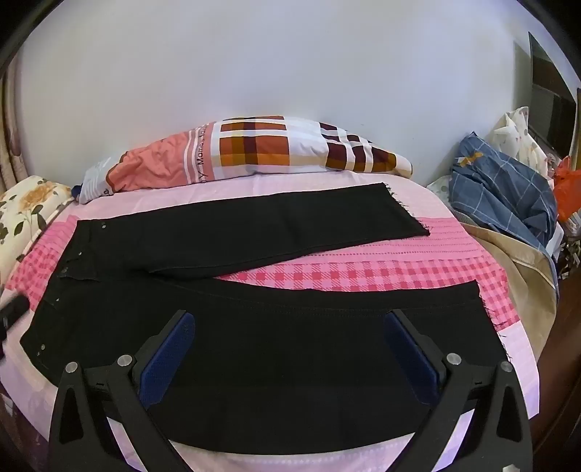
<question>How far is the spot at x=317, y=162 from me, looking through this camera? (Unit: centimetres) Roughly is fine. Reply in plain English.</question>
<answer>Approximately 55 cm.</answer>
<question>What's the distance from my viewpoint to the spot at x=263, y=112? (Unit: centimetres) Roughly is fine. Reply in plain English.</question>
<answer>The camera is 57 cm from the spot at x=263, y=112.</answer>
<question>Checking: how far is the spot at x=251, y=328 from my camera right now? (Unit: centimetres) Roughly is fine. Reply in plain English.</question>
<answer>About 24 cm from the camera.</answer>
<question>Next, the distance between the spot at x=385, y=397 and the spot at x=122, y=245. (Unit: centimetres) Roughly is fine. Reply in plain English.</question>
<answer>It comes to 46 cm.</answer>
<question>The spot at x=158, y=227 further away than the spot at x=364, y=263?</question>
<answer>yep</answer>
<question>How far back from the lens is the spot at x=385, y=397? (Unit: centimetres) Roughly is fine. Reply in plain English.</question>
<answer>Around 18 cm.</answer>
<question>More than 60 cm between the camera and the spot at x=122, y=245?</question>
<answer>nope</answer>
